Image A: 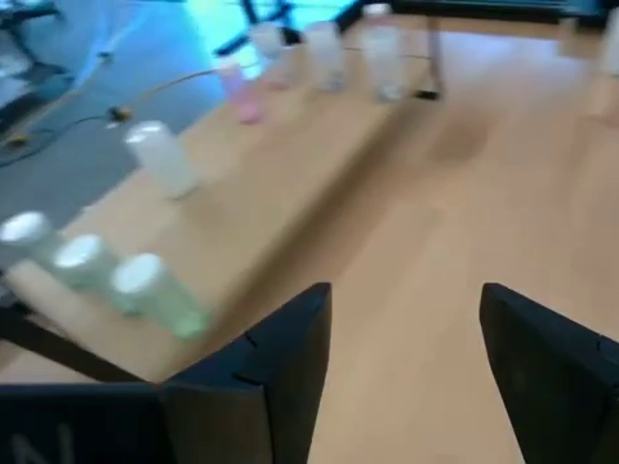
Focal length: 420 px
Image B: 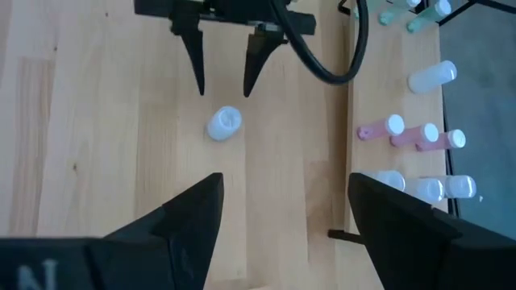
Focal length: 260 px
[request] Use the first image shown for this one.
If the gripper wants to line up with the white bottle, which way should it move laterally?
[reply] left
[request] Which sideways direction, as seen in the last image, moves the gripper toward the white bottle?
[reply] right
